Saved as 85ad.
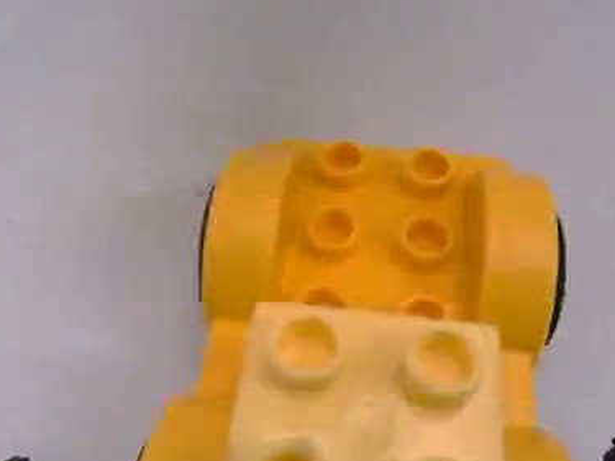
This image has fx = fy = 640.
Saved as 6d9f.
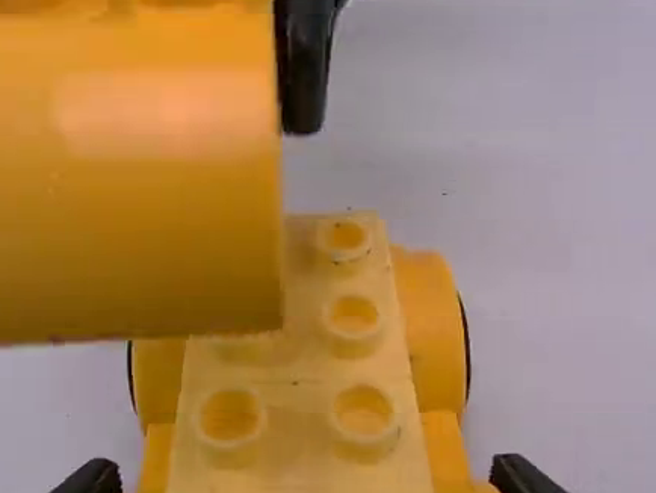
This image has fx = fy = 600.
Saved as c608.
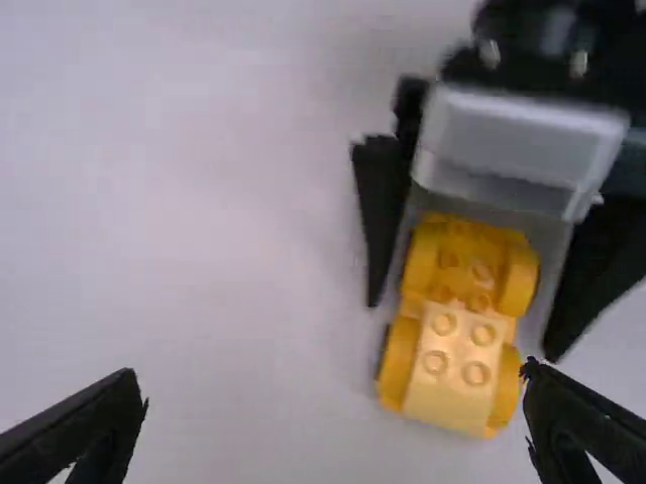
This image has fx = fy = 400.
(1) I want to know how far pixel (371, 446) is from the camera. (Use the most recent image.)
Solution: about 18.5 cm
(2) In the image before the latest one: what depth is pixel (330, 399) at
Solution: about 7.8 cm
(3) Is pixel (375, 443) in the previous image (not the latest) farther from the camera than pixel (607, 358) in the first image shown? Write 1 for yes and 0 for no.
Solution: 0
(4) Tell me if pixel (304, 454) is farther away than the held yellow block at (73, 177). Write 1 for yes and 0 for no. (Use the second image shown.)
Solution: 1
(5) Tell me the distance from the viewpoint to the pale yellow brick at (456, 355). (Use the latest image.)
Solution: about 15.8 cm
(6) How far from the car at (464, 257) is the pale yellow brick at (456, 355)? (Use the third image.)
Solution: about 5.0 cm
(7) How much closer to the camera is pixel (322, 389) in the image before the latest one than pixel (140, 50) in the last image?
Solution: 19.4 cm
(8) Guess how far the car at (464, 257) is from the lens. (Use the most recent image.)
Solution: about 18.7 cm
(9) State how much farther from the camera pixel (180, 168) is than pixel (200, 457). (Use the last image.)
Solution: about 5.2 cm
